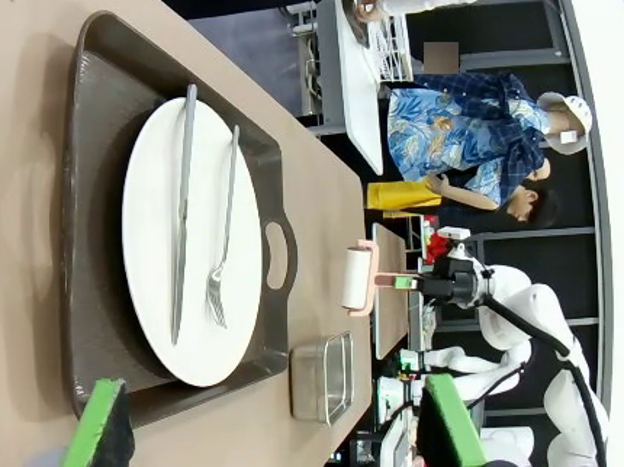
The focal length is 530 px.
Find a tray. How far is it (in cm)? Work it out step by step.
Position in the image: (122, 77)
Opposite edges: (178, 413), (181, 64)
Apparent size = √((181 - 178)² + (413 - 64)²) = 349 px
Physical size ≈ 28.6 cm
Distance from the camera = focal length × physical size / apparent size = 530 × 28.6 / 349 = 43.4 cm
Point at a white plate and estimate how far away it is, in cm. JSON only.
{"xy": [206, 353], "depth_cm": 46.4}
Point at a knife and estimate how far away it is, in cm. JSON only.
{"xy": [190, 92], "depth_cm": 44.0}
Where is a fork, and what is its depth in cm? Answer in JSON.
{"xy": [214, 283], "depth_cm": 49.3}
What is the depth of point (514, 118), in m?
1.853
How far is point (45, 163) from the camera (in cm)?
31.7
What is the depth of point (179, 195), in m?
0.440
